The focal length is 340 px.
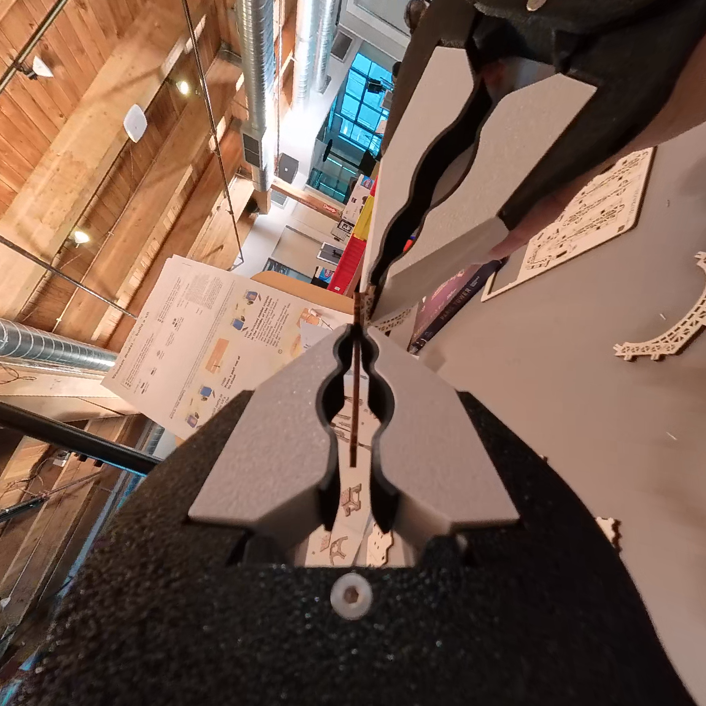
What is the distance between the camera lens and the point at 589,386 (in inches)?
7.75

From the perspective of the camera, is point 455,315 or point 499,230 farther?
point 455,315

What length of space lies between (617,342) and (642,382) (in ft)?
0.105

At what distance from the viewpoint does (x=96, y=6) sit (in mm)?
2865

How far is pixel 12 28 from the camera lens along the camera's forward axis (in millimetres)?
2360

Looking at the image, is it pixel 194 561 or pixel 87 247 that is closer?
pixel 194 561

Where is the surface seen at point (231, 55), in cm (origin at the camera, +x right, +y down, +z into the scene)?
(-162.8, -399.4, 472.6)

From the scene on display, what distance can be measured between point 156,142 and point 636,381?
5.462 m

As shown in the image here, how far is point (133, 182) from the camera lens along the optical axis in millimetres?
4147

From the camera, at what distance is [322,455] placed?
0.076m

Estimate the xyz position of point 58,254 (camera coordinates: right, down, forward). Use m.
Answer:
(-2.929, -0.976, 3.441)

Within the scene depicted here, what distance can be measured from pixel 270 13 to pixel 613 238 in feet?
16.615

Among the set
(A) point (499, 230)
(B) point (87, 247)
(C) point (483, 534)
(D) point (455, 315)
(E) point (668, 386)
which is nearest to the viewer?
(C) point (483, 534)

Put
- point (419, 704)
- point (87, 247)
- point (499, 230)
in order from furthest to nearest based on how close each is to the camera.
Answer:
point (87, 247)
point (499, 230)
point (419, 704)

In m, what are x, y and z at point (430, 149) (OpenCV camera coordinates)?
(0.029, -0.076, 0.131)

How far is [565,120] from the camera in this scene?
0.104 m

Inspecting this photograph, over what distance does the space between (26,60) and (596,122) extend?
3937 mm

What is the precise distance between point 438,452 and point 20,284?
12.613ft

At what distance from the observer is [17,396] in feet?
9.443

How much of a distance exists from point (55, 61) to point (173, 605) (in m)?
4.181

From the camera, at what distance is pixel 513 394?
0.850 feet

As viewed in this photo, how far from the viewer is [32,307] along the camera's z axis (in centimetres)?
343.3

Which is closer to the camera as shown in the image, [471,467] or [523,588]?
[523,588]
